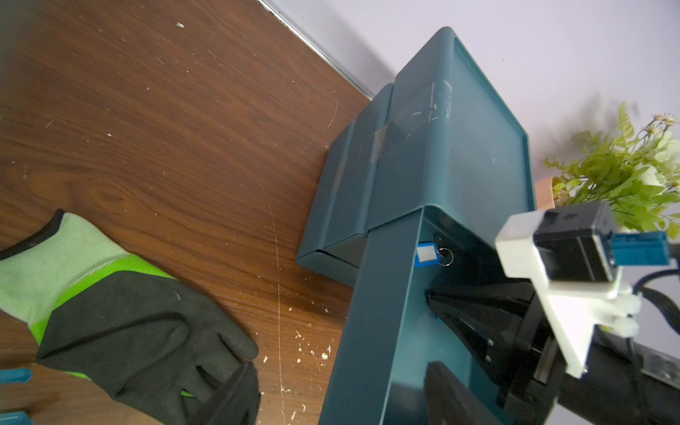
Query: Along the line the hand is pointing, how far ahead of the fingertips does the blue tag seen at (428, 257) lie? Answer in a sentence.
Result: Moving straight along its axis, the tool tip reaches the level of the blue tag seen at (428, 257) after 0.145 m.
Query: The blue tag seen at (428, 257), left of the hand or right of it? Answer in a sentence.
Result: In the photo, the blue tag seen at (428, 257) is found to the right of the gripper.
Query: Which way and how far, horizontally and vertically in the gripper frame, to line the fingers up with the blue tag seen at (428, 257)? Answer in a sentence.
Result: In the tool frame, pointing the fingers straight at the blue tag seen at (428, 257) calls for a shift of 0.091 m to the right and 0.046 m down.
